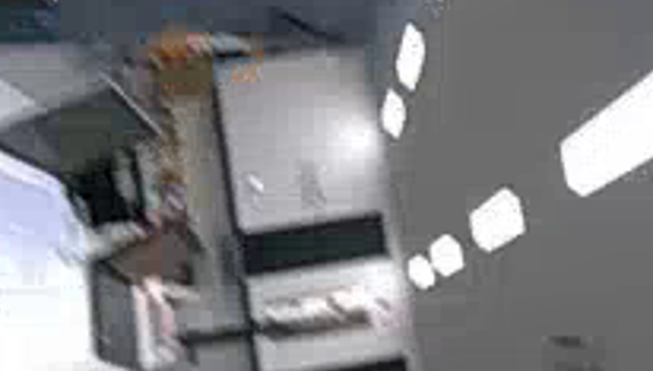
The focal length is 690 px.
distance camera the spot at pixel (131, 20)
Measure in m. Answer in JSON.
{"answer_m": 1.21}
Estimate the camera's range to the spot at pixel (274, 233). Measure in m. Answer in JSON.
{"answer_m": 9.97}
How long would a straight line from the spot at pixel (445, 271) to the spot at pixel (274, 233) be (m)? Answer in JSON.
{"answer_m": 3.34}
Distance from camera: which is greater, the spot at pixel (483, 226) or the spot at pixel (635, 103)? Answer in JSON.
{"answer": "spot at pixel (483, 226)"}
